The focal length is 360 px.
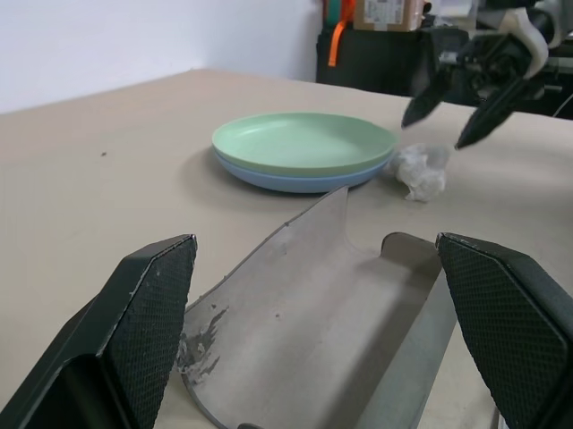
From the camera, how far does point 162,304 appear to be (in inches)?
3.03

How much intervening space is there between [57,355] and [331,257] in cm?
19.4

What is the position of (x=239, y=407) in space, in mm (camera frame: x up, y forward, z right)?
(-88, 162, -22)

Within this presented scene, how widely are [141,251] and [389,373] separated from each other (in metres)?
0.098

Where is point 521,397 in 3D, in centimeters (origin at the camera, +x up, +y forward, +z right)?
(-3.4, 6.6, 4.4)

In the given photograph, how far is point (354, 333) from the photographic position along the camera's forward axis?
0.200 m

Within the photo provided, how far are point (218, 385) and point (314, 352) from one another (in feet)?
0.176

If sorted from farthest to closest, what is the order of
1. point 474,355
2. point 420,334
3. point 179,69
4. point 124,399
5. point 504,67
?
point 179,69
point 504,67
point 420,334
point 474,355
point 124,399

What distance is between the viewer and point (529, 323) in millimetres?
64

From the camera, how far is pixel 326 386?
17.5cm

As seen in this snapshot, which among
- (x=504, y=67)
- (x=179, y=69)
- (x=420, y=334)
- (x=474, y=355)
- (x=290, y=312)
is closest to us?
(x=474, y=355)

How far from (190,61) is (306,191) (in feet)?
2.354

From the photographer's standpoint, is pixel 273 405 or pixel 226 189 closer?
pixel 273 405

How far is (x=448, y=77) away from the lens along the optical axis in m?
0.348

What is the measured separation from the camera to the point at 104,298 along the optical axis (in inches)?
2.54

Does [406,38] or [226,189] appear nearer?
[226,189]

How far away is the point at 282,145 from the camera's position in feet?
1.361

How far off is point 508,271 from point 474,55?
1.025ft

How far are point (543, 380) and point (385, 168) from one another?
30.5cm

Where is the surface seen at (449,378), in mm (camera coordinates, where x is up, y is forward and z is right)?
(-76, 165, 77)

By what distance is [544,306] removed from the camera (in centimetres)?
6.3

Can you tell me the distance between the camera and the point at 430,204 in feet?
1.025
